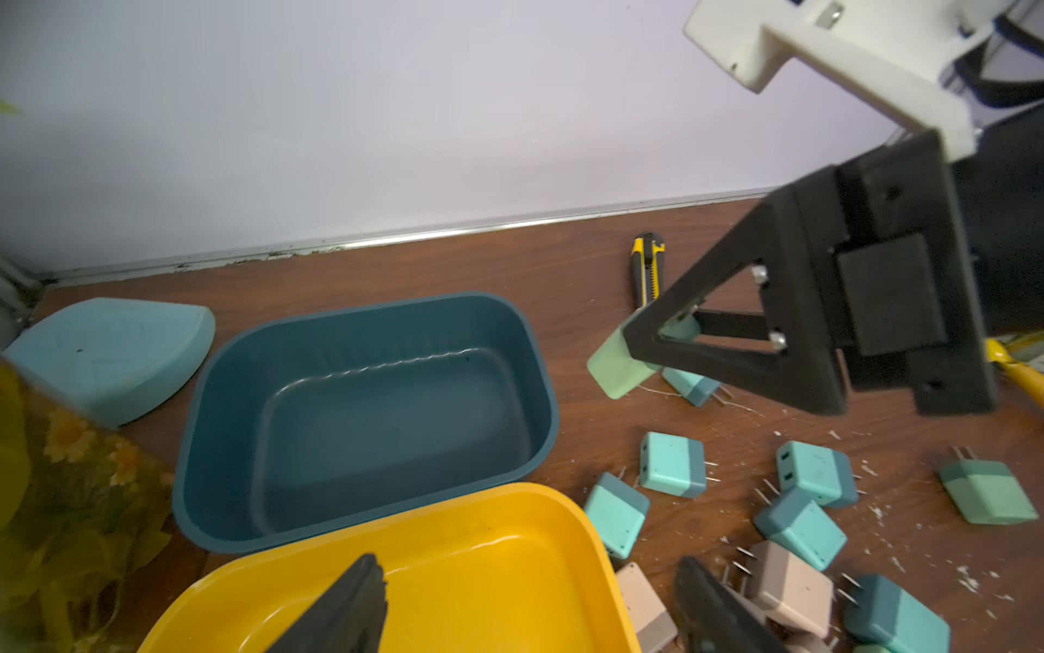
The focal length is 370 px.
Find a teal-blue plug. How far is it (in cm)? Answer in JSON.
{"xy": [791, 522], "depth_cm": 27.4}
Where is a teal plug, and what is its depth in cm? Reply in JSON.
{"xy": [617, 506], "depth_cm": 27.0}
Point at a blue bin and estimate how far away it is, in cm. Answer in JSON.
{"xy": [367, 413], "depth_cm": 32.3}
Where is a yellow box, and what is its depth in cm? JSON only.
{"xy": [495, 561], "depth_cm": 26.4}
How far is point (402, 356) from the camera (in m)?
0.35
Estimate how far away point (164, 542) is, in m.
0.25
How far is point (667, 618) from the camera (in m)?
0.23
